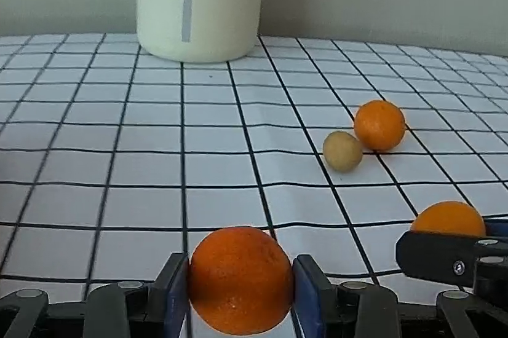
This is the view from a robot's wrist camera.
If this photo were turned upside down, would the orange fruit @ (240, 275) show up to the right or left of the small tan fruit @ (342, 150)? right
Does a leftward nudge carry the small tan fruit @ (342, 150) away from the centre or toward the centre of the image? toward the centre
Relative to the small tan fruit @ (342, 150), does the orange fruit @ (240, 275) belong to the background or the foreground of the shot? the foreground
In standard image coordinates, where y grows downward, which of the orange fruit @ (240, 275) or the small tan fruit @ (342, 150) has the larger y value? the orange fruit
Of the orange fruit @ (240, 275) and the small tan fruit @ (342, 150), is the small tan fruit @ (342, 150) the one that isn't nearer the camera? yes
